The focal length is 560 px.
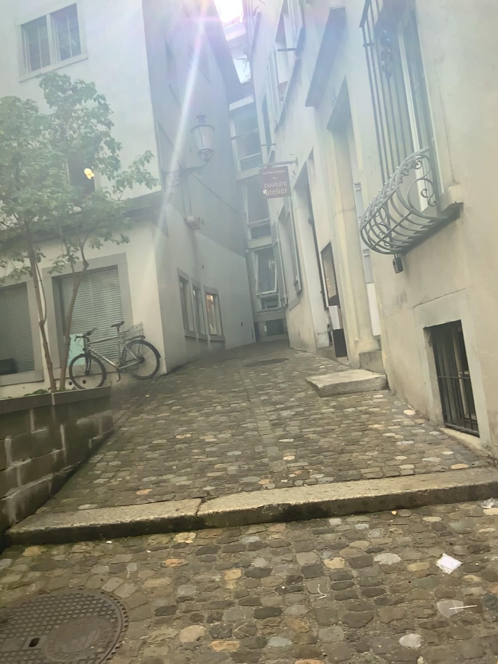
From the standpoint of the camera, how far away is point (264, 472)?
11.5ft

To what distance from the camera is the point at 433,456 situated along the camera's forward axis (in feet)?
11.1

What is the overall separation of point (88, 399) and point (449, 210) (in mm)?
2962

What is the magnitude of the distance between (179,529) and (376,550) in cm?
102

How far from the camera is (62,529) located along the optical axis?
9.88 ft

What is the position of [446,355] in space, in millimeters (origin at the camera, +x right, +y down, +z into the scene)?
(1430, 220, 4004)

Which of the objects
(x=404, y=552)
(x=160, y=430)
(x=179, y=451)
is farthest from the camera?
(x=160, y=430)

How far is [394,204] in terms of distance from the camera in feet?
11.3

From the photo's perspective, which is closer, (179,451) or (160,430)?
(179,451)

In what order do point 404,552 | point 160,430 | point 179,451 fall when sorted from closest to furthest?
point 404,552
point 179,451
point 160,430

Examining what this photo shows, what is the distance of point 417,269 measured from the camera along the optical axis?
4141 mm

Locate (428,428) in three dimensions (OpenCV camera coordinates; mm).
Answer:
(1315, 753, 4055)

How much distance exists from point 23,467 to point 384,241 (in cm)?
287

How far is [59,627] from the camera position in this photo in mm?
2271

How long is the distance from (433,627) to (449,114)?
2.60 m

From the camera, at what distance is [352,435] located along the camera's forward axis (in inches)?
159

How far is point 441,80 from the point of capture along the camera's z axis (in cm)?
320

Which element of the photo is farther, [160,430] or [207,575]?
[160,430]

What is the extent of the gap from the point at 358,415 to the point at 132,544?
2.30 meters

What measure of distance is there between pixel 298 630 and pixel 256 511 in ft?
3.16

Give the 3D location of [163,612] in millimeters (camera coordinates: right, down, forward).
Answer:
(-348, 1183, 2287)

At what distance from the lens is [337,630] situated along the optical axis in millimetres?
2061
